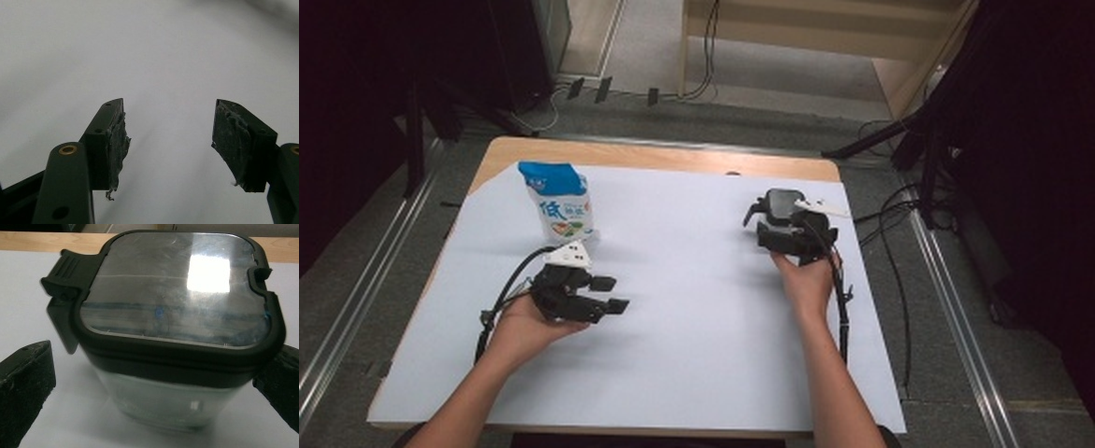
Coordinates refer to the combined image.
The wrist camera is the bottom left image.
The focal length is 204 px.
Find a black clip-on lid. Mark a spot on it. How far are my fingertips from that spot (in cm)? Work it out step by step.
Where the fingertips would meet: at (152, 347), depth ≈ 11.2 cm
Black clip-on lid: at (173, 294), depth ≈ 7.6 cm
Ahead = object depth - fingertip depth = 7.6 - 11.2 = -3.6 cm
Right of the fingertips ≈ 0.5 cm
Down from the fingertips ≈ -2.2 cm
Straight-line distance = sqrt(ahead^2 + right^2 + down^2) = sqrt((-3.6)^2 + 0.5^2 + (-2.2)^2) = 4.2 cm
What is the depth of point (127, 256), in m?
0.094
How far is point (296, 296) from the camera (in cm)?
18.4
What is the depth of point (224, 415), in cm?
13.0
